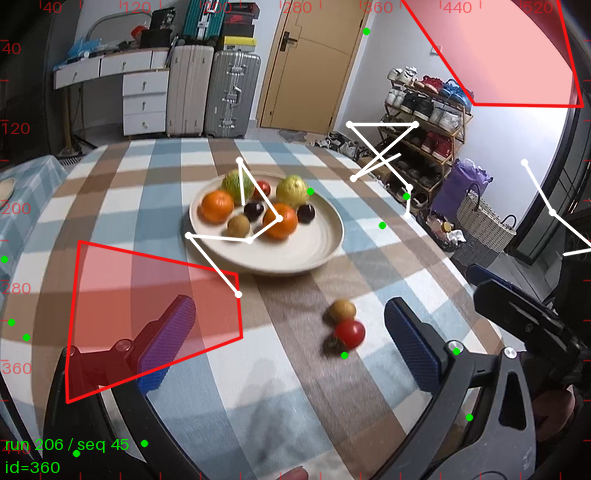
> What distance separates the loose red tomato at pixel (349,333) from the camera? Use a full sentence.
The estimated depth of the loose red tomato at pixel (349,333) from the camera is 18.0 cm.
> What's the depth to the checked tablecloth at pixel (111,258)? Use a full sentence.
From the look of it, the checked tablecloth at pixel (111,258) is 19.9 cm from the camera.
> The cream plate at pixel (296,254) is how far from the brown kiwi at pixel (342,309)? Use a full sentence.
The straight-line distance between the brown kiwi at pixel (342,309) and the cream plate at pixel (296,254) is 9.4 cm.
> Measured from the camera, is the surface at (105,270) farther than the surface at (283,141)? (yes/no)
No
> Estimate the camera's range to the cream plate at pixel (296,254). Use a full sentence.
The z-distance from the camera to the cream plate at pixel (296,254) is 27.3 cm.
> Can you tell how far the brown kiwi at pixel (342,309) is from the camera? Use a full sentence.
The range from the camera to the brown kiwi at pixel (342,309) is 20.4 cm.
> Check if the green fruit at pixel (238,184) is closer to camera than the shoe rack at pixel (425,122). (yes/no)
Yes
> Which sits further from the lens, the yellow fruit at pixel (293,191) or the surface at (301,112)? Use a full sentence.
Out of the surface at (301,112) and the yellow fruit at pixel (293,191), the one further from the camera is the surface at (301,112).
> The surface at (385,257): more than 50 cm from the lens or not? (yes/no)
No
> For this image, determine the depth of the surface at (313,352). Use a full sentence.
From the look of it, the surface at (313,352) is 18.6 cm from the camera.
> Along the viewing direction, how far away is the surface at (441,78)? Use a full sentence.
Along the camera's viewing axis, the surface at (441,78) is 123.5 cm out.
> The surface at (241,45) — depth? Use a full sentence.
The z-distance from the camera to the surface at (241,45) is 127.3 cm.
